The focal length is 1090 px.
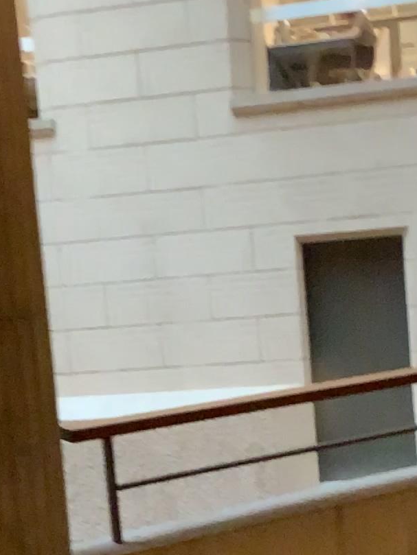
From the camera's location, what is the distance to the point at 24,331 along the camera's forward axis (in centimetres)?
347

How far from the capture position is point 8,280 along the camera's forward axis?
11.3 feet

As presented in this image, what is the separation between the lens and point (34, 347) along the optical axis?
350cm

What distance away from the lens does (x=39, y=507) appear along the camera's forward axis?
3.49 metres

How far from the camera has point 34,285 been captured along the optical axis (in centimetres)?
353

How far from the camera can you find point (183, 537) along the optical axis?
3893 millimetres

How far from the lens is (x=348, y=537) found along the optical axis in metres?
4.29
